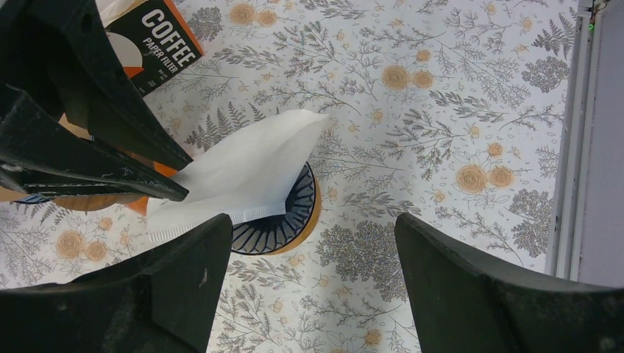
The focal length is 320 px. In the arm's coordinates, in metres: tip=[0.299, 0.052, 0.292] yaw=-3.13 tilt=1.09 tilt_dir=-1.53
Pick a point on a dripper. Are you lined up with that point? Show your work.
Dripper: at (294, 213)
Where the gripper would land if lowered vertically: (327, 238)
Gap right in the picture ~ -0.021 m
Gap up in the picture ~ 0.013 m
Picture right, in the arm's axes = (cos(yaw), sin(yaw)) = (cos(-3.13), sin(-3.13)) = (-1.000, -0.012)
Picture up, in the arm's axes = (-sin(yaw), cos(yaw)) = (0.012, -1.000)
Move = gap right * picture right + gap up * picture up = -0.021 * (-1.000, -0.012) + 0.013 * (0.012, -1.000) = (0.021, -0.013) m
Target = tip + move = (0.299, 0.052) + (0.021, -0.013) = (0.320, 0.039) m
Length of the move = sqrt(0.021**2 + (-0.013)**2) = 0.025 m
Lined up (within 0.02 m)? 0.025 >= 0.02, so no
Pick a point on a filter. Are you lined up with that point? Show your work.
Filter: at (243, 177)
Where the gripper would land if lowered vertically: (327, 238)
Gap right in the picture ~ -0.049 m
Gap up in the picture ~ 0.033 m
Picture right, in the arm's axes = (cos(yaw), sin(yaw)) = (cos(-3.13), sin(-3.13)) = (-1.000, -0.012)
Picture up, in the arm's axes = (-sin(yaw), cos(yaw)) = (0.012, -1.000)
Move = gap right * picture right + gap up * picture up = -0.049 * (-1.000, -0.012) + 0.033 * (0.012, -1.000) = (0.049, -0.032) m
Target = tip + move = (0.299, 0.052) + (0.049, -0.032) = (0.348, 0.020) m
Length of the move = sqrt(0.049**2 + (-0.032)**2) = 0.059 m
Lined up (within 0.02 m)? 0.059 >= 0.02, so no
